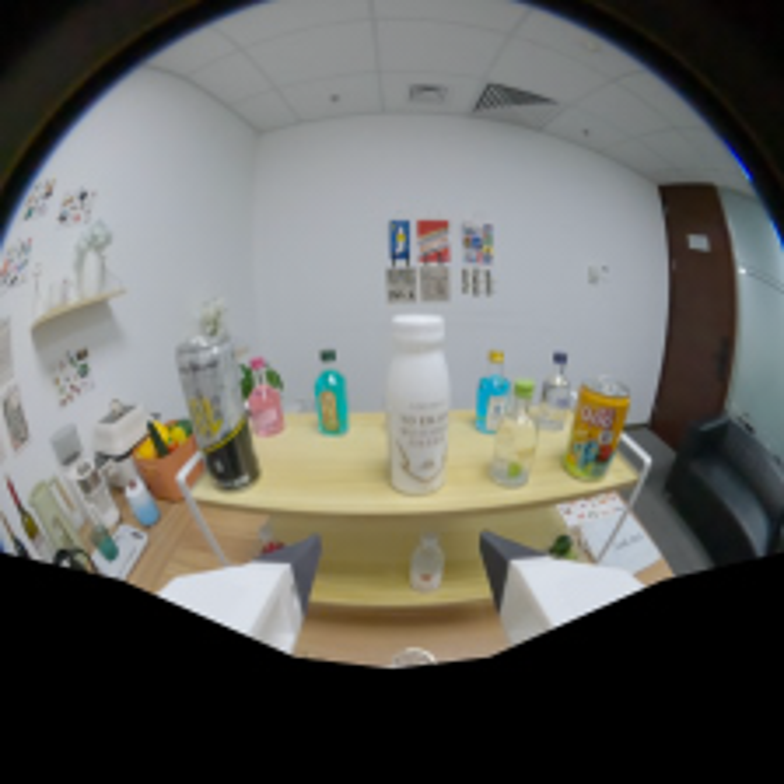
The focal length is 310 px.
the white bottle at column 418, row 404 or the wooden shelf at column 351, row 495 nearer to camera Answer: The white bottle.
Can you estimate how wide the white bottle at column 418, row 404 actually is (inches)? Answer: Roughly 2 inches.
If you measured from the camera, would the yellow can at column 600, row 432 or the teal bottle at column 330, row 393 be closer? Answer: The yellow can.
